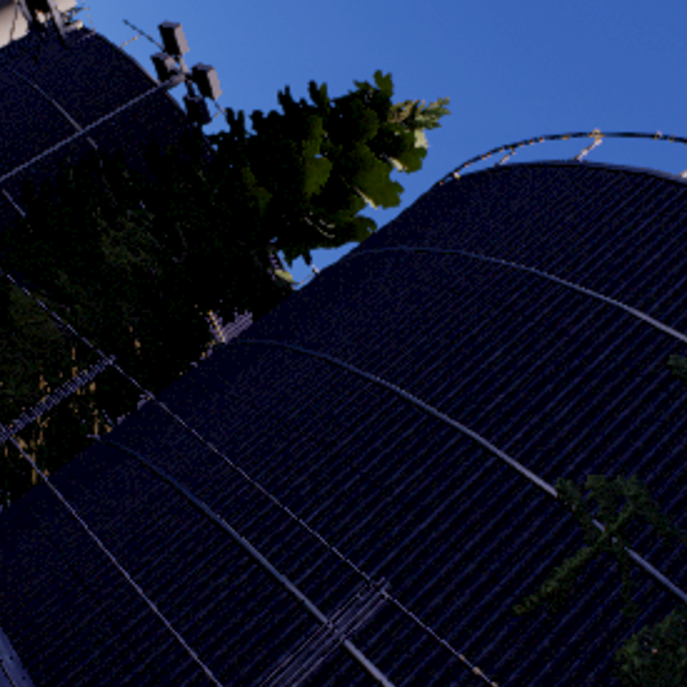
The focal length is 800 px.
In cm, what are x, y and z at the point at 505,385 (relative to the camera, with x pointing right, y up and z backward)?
(214, -59, -1122)

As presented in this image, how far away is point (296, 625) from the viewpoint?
30.0 ft

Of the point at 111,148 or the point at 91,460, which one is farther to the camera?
the point at 111,148

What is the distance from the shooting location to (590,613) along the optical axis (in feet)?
30.2

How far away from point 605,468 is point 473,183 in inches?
312

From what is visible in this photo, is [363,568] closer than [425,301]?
Yes

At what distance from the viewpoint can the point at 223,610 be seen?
938 centimetres

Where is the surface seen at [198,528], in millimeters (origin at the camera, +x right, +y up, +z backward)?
(-1953, -2454, -10391)

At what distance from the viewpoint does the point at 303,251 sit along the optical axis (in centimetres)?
2159

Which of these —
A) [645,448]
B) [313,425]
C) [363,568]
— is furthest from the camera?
[313,425]

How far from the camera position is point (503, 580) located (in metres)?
9.37

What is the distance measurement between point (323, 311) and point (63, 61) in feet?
55.2

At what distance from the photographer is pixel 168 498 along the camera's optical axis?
1103cm

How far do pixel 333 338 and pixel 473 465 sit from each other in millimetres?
3638

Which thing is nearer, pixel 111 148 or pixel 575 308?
pixel 575 308

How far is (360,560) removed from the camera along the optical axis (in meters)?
9.62

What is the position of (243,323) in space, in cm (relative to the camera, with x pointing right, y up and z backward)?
(-339, 64, -2611)

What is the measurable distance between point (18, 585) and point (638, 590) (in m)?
7.86

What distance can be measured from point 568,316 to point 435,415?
8.52 ft

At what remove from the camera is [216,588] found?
9624 millimetres

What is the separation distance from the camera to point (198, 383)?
553 inches

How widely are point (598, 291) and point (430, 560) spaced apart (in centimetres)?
504

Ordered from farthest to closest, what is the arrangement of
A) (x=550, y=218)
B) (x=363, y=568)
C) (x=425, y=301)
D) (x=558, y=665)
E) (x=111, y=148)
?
(x=111, y=148)
(x=550, y=218)
(x=425, y=301)
(x=363, y=568)
(x=558, y=665)
